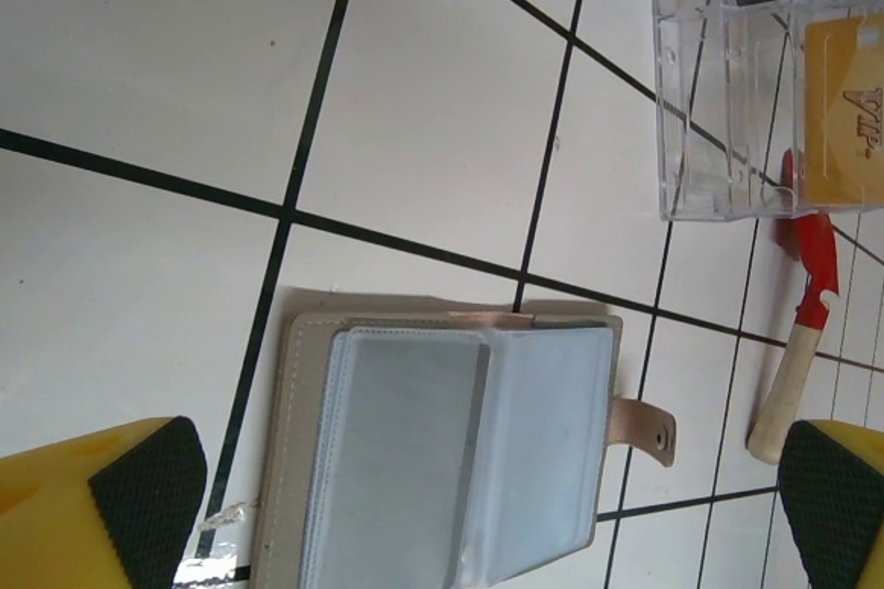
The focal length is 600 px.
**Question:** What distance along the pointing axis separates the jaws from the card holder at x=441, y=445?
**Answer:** 3.1 inches.

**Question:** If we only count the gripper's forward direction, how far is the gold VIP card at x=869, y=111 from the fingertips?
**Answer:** 8.0 inches.

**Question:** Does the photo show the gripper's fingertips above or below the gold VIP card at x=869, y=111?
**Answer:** Below.

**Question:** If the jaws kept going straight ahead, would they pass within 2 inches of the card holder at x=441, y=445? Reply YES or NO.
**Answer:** NO.

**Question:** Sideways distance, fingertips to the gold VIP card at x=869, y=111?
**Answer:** Right: 7.0 inches.

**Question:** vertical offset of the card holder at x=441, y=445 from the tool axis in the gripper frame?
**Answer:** Down: 3.2 inches.

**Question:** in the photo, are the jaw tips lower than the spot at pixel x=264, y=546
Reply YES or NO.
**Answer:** NO.

